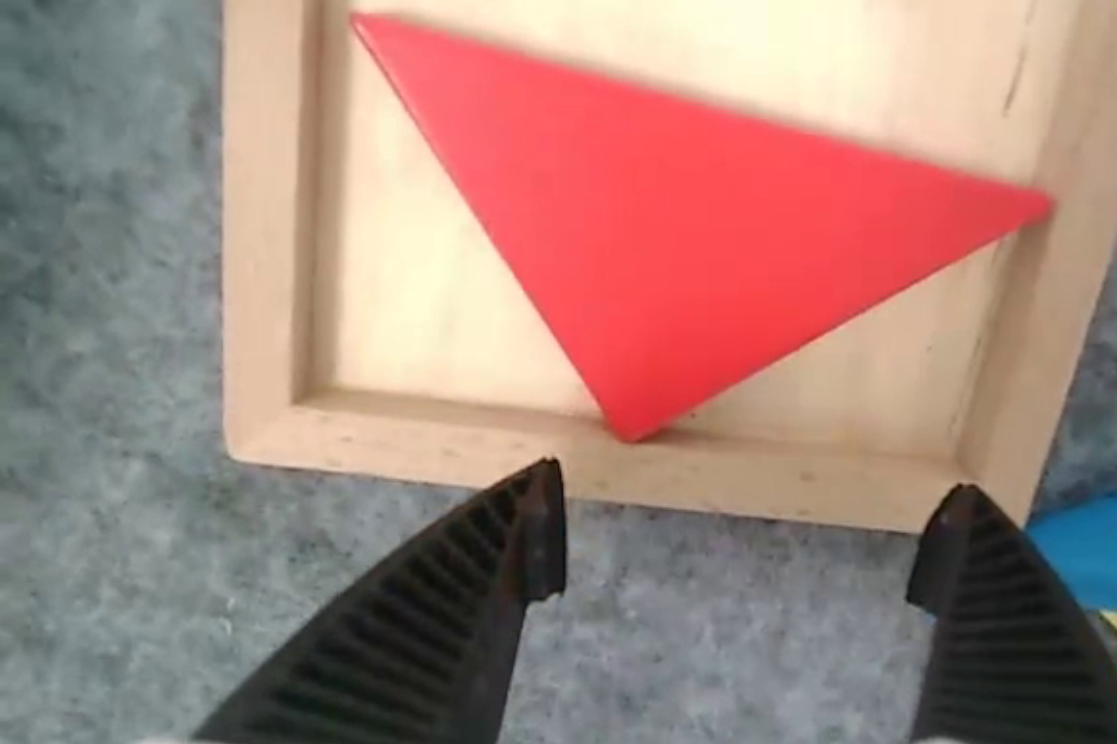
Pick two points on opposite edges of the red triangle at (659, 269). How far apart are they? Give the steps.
Actual size ≈ 4.8 cm
Edge pixels: (616, 433), (704, 104)
Size in pixels = √((704 − 616)² + (433 − 104)²) = 341 px
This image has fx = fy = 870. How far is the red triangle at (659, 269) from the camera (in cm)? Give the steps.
Distance from the camera = focal length × actual size / size in pixels = 870 × 4.8 / 341 = 12.2 cm
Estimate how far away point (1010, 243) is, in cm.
12.9
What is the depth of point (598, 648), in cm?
14.8
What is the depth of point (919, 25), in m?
0.121
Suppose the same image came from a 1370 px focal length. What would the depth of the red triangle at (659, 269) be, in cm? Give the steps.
Distance from the camera = focal length × actual size / size in pixels = 1370 × 4.8 / 341 = 19.3 cm
